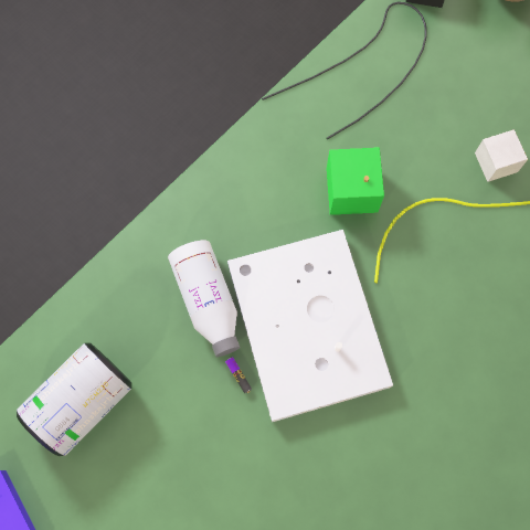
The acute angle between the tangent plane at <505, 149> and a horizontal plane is 0°.
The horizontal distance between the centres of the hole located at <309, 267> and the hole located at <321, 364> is 11.7 centimetres.
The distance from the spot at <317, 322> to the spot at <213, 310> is 12.4 centimetres.
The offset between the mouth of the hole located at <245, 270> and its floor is 1.0 centimetres.
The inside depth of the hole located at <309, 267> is 0.8 centimetres.
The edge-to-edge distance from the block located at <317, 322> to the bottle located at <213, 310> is 0.6 centimetres.
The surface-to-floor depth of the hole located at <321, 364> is 0.6 centimetres.
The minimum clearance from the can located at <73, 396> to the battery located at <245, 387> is 11.0 centimetres.
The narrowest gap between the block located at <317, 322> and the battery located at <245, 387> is 1.2 centimetres.
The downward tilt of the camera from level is 75°.
